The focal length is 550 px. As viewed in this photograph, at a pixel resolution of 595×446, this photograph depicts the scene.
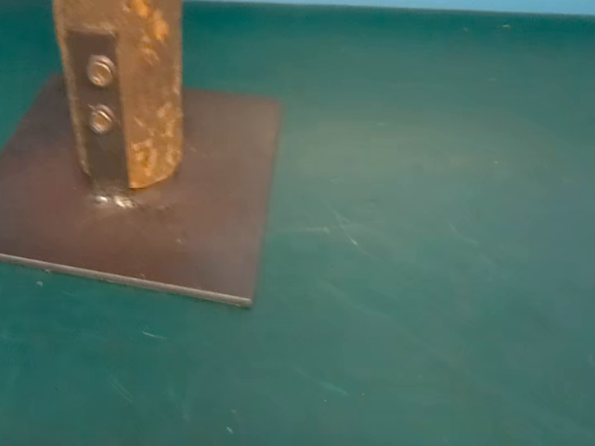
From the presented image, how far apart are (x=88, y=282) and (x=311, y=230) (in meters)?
0.101

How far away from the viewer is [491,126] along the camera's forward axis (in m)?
0.324

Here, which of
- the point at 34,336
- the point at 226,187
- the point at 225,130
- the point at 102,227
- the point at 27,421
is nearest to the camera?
the point at 27,421

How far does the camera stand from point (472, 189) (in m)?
0.289

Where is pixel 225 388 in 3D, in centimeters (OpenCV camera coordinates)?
(-2.7, 5.6, 19.8)

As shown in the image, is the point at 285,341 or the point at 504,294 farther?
the point at 504,294

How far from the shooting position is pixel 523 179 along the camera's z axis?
29.9 centimetres

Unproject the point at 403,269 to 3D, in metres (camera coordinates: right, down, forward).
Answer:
(0.040, 0.018, 0.249)

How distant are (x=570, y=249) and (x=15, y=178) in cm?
25.1

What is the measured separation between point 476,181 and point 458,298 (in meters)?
0.071

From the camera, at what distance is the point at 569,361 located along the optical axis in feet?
0.761

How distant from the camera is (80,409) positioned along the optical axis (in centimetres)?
18.2

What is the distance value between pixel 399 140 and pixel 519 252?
7.7 centimetres

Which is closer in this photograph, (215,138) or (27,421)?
(27,421)

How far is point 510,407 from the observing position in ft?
0.704

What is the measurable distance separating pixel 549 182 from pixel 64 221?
228mm

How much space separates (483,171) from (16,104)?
0.248 m

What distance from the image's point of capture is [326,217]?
0.262 meters

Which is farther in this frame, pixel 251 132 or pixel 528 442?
pixel 251 132

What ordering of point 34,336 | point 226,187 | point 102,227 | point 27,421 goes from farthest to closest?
point 226,187 > point 102,227 > point 34,336 > point 27,421

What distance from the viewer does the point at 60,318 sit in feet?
0.666

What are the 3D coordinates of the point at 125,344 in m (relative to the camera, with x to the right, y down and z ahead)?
(-0.066, 0.044, 0.201)

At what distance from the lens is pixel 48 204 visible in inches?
9.37
